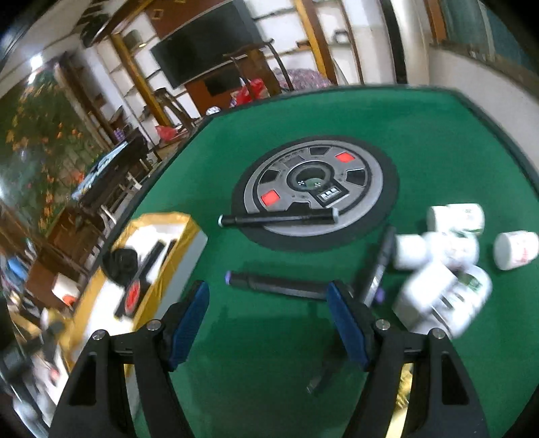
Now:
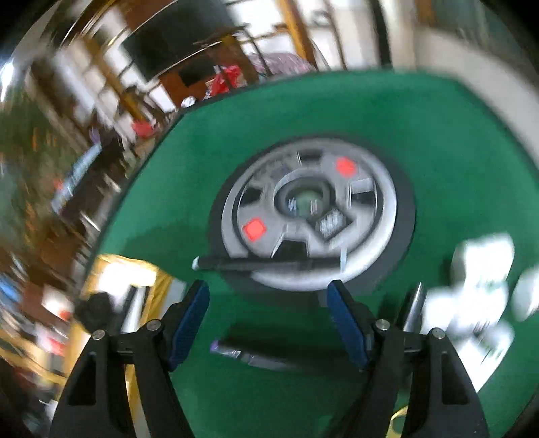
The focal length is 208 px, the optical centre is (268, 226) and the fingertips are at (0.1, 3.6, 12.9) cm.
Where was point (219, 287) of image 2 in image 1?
[237, 236]
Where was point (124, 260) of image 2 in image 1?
[158, 217]
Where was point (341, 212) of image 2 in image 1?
[338, 187]
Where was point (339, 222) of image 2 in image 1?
[335, 193]
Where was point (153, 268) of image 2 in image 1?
[184, 218]
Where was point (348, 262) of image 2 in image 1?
[340, 217]
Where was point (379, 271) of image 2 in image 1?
[365, 226]
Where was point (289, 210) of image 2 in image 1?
[298, 185]
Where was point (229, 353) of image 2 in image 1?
[240, 280]
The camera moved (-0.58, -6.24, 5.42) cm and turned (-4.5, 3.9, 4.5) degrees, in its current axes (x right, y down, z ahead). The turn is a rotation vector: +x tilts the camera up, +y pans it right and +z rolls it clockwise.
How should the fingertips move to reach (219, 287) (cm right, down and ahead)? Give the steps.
Match in image 1: (237, 236)
Lens distortion: small
Corrected for the turn = (237, 236) rotated by (4.5, -3.9, -4.5) degrees = (223, 223)
Parallax in y = 223 - 287 = -64 px
Pixels from centre = 223 - 226 = -3 px
Depth = (focal length × move down - pixels from centre × move ahead) / parallax = (208 × (-6.24) - (-3) × 5.42) / (-64) = (-1297.92 - (-16.26)) / (-64) = -1281.66 / (-64) = 20.0 cm
Right of the camera ≈ -5.0 cm
Down from the camera ≈ 6.2 cm
Offset = (right, down, depth) - fingertips = (-5.0, 6.2, 20.0) - (0.1, 3.6, 12.9) = (-5.1, 2.6, 7.1) cm
Would closing now pinch that exact spot? no
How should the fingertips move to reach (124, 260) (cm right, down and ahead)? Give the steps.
Match in image 1: (158, 217)
Lens distortion: too large to triangulate
Depth by eye ≈ 20.3 cm
Right of the camera ≈ -17.3 cm
Down from the camera ≈ 4.1 cm
Offset = (right, down, depth) - fingertips = (-17.3, 4.1, 20.3) - (0.1, 3.6, 12.9) = (-17.4, 0.5, 7.4) cm
Would closing now pinch that exact spot? no
